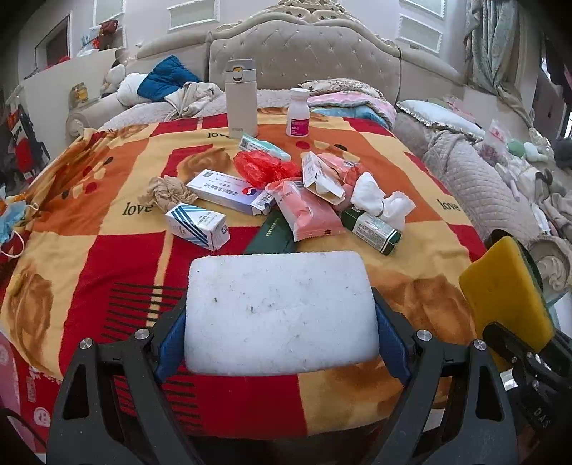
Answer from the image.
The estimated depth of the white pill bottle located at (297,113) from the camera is 41 cm.
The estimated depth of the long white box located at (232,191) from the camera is 27 cm.
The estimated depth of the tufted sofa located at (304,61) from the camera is 119 cm.
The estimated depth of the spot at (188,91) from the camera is 107 cm.
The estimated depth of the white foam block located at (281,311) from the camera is 9 cm.
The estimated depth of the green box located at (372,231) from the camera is 23 cm.
